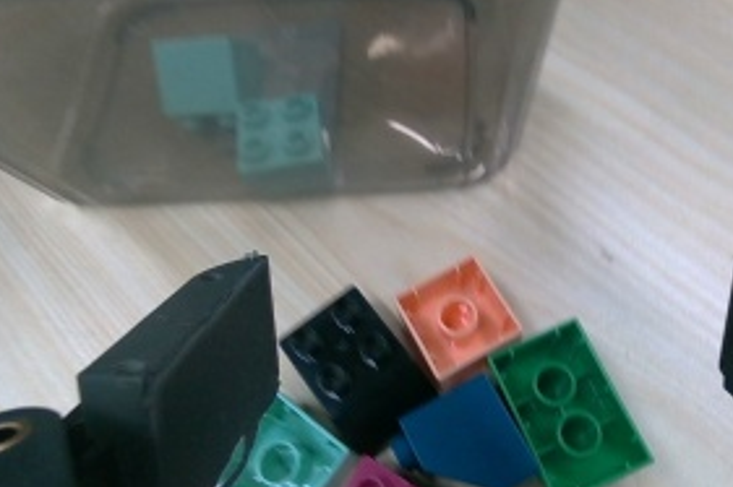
Between the blue block at <460, 444> and the orange block at <460, 321>, what's closest to the camera?
Answer:
blue block
In the real world, how wide is the blue block at <460, 444>? [mm] Number only.
Answer:
28
check: width of the orange block at <460, 321> < 60mm?
Answer:
yes
How far off is the blue block at <460, 444> from the green block at <575, 423>? [mm] Number only.
Answer:
39
